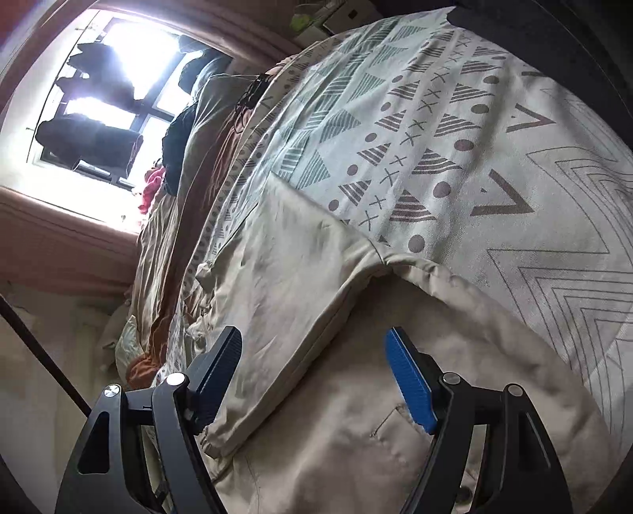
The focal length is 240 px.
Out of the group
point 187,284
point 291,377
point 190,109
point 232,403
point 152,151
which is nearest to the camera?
point 291,377

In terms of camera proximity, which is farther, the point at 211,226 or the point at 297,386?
the point at 211,226

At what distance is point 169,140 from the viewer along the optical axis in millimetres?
916

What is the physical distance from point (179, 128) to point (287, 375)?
1.220 meters

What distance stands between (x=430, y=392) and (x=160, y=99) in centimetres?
254.7

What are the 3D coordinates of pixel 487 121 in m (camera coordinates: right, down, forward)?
(0.121, -0.102, 0.115)

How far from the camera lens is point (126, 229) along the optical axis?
119.9 centimetres

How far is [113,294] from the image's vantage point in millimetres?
1278

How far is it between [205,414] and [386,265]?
132 mm

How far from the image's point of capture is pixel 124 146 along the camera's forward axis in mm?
1202

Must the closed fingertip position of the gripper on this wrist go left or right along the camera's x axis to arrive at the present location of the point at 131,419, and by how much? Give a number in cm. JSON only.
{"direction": "left", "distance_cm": 6.6}

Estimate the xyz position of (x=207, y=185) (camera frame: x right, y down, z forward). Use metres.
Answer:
(-0.354, -0.276, 0.733)

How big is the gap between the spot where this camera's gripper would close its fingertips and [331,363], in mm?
82

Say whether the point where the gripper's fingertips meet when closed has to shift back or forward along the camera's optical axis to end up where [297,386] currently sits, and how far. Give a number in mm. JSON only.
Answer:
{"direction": "forward", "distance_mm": 88}

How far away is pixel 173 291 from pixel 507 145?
91.8cm

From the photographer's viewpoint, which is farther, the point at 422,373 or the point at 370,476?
the point at 370,476

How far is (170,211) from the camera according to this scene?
41.65 inches

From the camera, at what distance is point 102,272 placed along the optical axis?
1175 millimetres

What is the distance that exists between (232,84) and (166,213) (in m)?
0.718

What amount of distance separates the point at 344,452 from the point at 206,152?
0.923m

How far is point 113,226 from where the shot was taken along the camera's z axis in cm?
113.0

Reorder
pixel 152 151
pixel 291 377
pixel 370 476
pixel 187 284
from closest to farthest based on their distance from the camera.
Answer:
pixel 370 476 < pixel 291 377 < pixel 187 284 < pixel 152 151

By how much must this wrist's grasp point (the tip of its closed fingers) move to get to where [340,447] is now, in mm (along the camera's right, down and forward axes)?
(20, 104, 26)

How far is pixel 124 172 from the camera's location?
1.268 meters

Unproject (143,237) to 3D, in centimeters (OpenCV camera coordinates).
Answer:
(-101.8, -18.7, 121.2)

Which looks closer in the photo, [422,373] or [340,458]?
[422,373]

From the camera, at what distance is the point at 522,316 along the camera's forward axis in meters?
0.094
